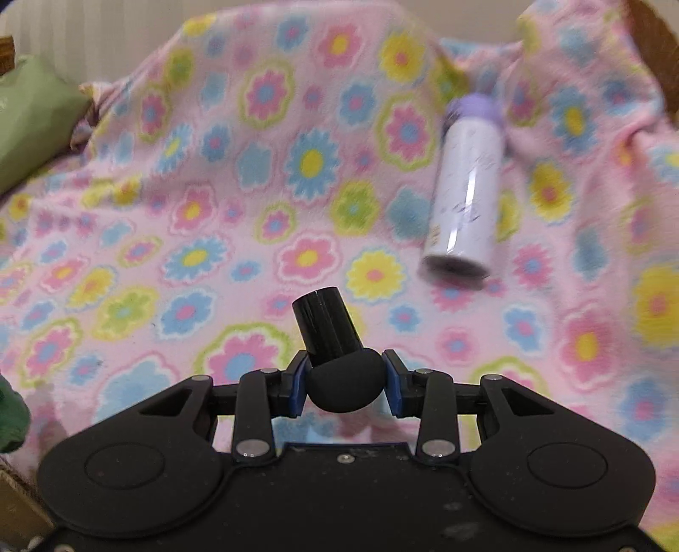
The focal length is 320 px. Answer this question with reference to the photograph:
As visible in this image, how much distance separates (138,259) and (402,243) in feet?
0.91

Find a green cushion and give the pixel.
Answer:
[33, 127]

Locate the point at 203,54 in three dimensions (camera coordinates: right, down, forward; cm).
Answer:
(-17.9, -28.0, 28.8)

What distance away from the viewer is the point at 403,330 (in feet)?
0.76

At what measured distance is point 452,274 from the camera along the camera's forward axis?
0.28 metres

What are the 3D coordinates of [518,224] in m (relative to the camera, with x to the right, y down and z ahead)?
(0.169, -0.055, 0.279)

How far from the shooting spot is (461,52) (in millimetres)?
275

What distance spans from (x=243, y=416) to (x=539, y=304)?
25.8 cm

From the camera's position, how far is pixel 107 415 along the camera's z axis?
0.15 meters

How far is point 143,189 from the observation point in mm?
332

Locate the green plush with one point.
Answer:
[10, 416]

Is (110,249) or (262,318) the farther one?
(110,249)

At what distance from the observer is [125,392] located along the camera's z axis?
6.52 inches

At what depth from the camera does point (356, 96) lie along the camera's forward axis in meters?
0.28

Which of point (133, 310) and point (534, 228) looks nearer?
point (133, 310)

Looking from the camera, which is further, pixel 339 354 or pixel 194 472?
pixel 339 354

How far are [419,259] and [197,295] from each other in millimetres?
205

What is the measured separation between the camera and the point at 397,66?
0.27 metres

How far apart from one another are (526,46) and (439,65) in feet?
0.34
